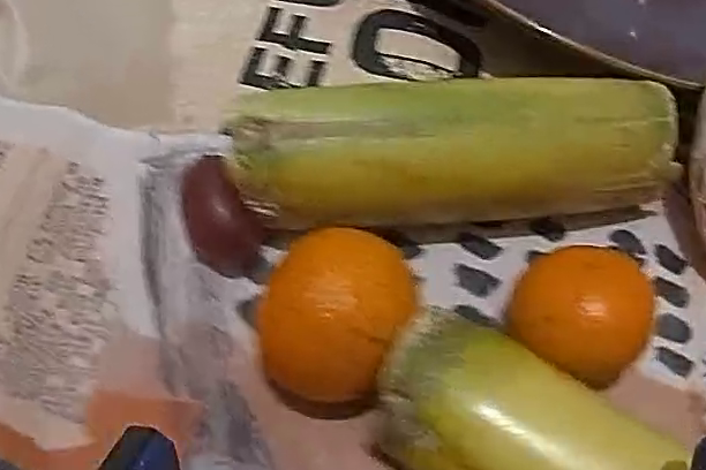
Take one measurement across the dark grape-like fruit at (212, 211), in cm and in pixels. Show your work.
Physical size ~ 2.9 cm
Endpoints: (187, 168), (247, 273)
Apparent size = sqrt((247 - 187)**2 + (273 - 168)**2) = 121 px
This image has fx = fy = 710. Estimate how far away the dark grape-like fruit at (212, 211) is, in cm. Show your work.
Depth = focal length * physical size / apparent size = 710 * 2.9 / 121 = 17.0 cm
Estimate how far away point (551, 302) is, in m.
0.15
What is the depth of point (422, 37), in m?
0.21
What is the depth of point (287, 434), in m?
0.14
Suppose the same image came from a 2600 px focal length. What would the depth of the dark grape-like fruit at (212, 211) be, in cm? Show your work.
Depth = focal length * physical size / apparent size = 2600 * 2.9 / 121 = 62.3 cm
